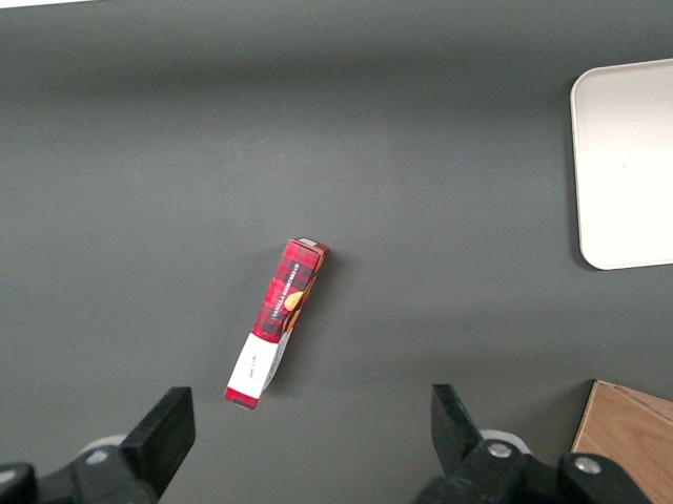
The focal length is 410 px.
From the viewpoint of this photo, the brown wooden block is 47.7 cm away.
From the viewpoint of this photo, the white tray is 53.4 cm away.
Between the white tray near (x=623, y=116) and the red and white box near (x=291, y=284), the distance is 48.4 cm.
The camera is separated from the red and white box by 47.7 cm.
